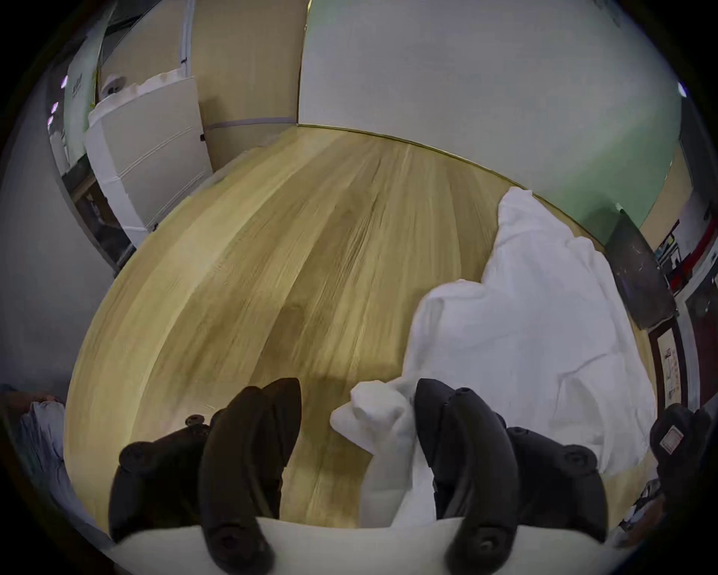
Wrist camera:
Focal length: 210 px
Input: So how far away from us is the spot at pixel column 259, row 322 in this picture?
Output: 13.6 centimeters.
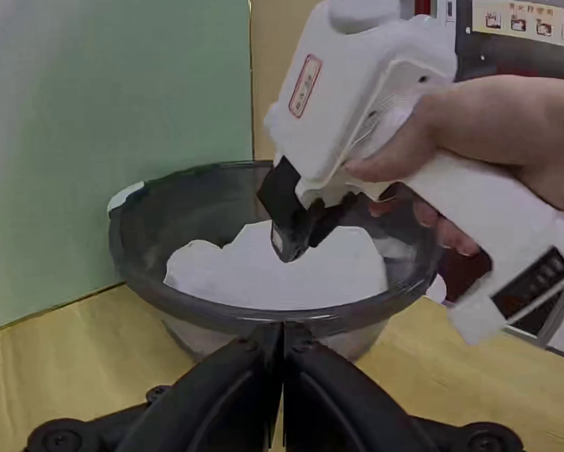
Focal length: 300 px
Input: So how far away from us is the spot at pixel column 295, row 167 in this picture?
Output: 20.0 centimeters.
